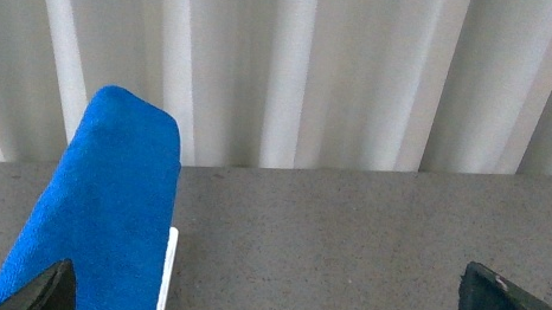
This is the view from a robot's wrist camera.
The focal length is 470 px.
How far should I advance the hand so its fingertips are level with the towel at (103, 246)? 15.2 centimeters.
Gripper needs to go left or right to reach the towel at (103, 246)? Left.
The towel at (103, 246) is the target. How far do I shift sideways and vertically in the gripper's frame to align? Left by 7.9 centimeters and down by 10.9 centimeters.
